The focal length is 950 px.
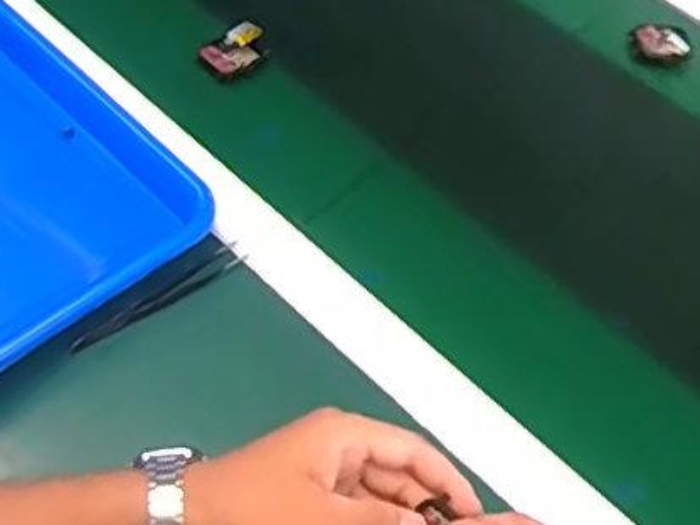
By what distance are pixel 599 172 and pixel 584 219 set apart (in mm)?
42

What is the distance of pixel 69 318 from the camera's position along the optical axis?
51.1 centimetres

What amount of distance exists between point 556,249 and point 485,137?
12.0cm

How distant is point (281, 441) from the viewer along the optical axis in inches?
17.06

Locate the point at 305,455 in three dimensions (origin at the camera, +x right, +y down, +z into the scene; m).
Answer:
(-0.020, 0.087, 0.428)

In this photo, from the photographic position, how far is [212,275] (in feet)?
1.86

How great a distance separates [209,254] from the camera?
0.56 metres

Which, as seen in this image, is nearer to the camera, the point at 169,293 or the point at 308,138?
the point at 169,293

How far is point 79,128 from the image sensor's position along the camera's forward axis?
614 mm

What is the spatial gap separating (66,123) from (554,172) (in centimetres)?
41.6

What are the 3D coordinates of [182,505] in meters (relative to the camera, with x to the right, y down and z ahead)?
(-0.075, 0.108, 0.421)

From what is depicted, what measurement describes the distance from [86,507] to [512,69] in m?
0.57

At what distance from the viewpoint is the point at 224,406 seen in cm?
59.0

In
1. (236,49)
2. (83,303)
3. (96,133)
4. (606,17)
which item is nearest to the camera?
(83,303)

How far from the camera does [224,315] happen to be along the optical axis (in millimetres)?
579

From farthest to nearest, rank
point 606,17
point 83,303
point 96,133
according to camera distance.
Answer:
point 606,17 > point 96,133 > point 83,303

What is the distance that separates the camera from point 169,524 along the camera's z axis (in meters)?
0.42

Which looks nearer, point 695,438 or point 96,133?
point 695,438

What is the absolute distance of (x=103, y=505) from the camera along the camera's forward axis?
41.6 centimetres

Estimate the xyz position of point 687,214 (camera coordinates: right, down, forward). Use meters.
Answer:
(0.272, -0.039, 0.762)

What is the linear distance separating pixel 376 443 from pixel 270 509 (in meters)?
0.06

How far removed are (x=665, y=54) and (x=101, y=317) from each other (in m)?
0.47
